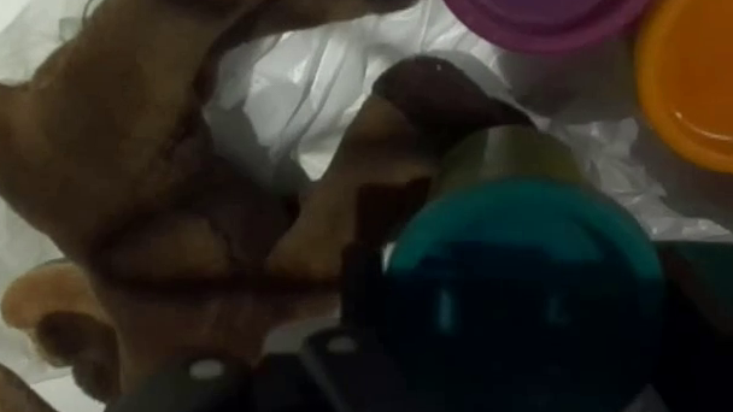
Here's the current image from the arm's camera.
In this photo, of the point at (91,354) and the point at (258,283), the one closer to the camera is the point at (258,283).
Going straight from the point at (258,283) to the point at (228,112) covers 0.052 meters.
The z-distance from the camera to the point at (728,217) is 0.257 meters.
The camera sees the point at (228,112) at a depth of 0.243 meters.
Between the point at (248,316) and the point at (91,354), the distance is 0.076 meters.
